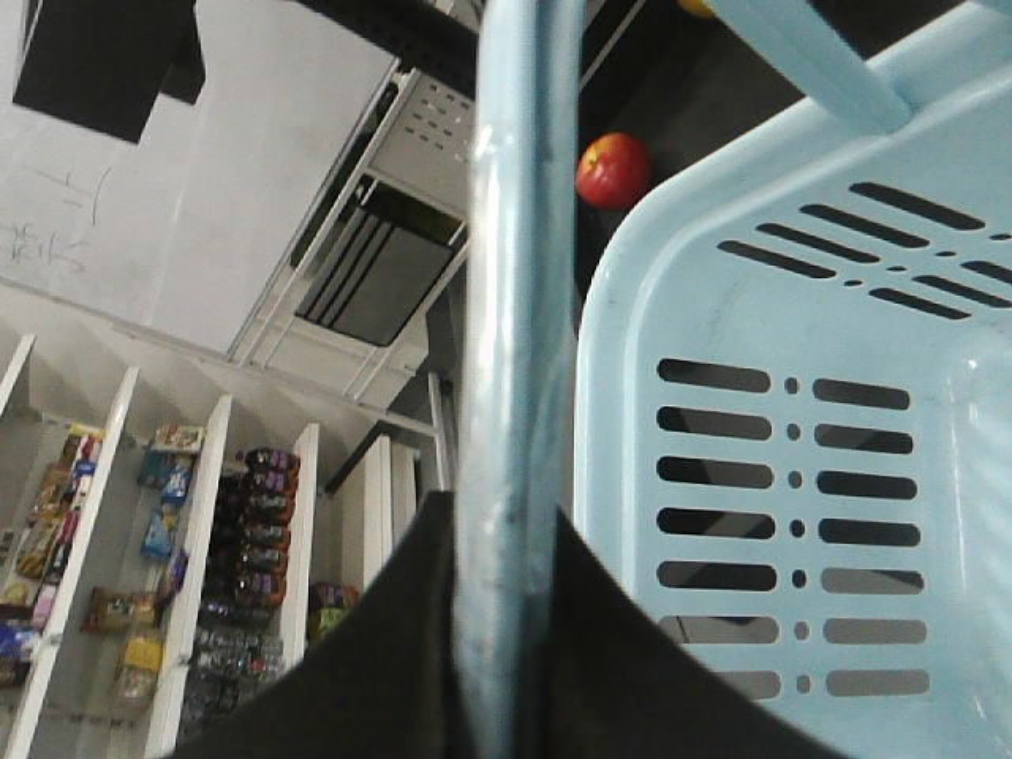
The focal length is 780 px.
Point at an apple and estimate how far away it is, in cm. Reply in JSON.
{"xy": [612, 169], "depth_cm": 93.2}
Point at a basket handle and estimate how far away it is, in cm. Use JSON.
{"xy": [781, 30], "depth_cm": 14.5}
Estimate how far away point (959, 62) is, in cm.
16.1
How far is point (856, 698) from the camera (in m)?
0.263
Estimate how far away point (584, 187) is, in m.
0.951
